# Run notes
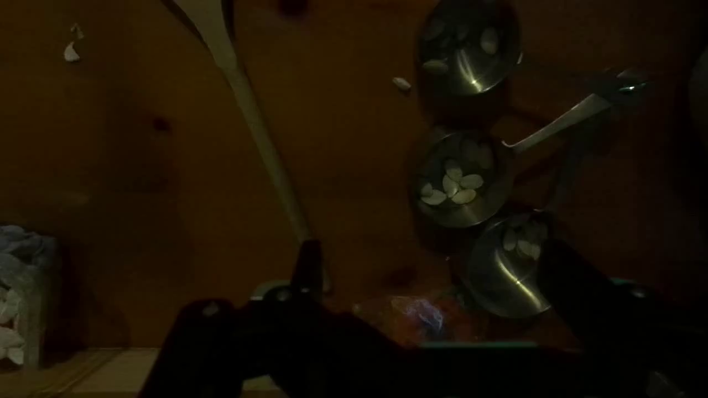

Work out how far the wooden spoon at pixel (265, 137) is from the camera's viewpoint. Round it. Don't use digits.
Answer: Twenty-nine centimetres
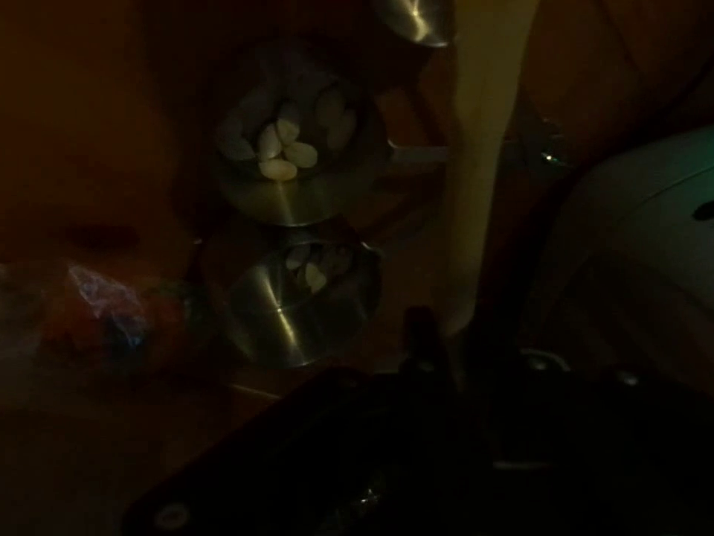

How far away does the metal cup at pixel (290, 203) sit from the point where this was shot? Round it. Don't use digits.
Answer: Twenty-four centimetres
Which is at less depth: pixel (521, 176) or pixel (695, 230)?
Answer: Pixel (695, 230)
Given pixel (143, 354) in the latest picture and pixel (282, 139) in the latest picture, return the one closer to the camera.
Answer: Pixel (282, 139) in the latest picture
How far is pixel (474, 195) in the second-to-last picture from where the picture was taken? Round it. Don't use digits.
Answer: Thirty centimetres
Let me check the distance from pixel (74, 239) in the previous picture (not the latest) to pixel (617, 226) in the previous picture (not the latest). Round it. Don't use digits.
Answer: Forty-three centimetres
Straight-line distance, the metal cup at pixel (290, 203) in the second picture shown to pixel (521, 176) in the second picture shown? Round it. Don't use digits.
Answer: Fourteen centimetres
